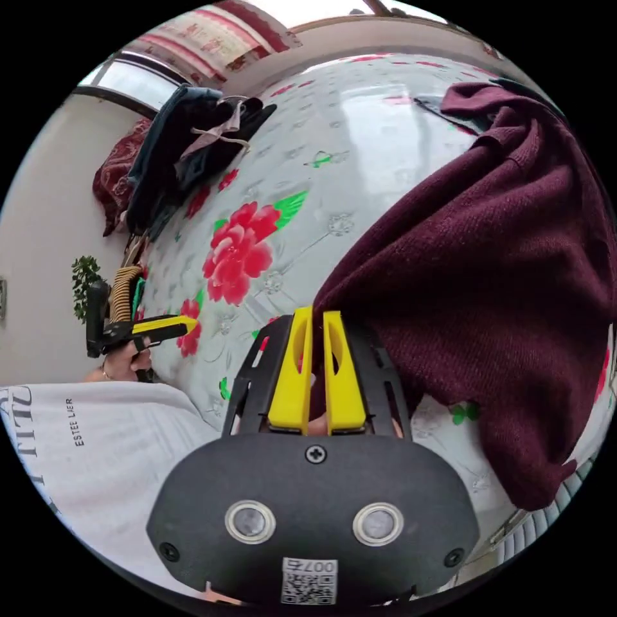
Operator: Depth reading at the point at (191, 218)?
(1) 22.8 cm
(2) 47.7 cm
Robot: 2
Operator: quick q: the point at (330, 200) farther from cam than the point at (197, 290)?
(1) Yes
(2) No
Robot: 2
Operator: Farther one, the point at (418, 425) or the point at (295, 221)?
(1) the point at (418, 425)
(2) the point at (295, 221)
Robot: 2
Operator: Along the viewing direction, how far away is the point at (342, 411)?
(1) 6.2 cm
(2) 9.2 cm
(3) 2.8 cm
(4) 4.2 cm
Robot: 1
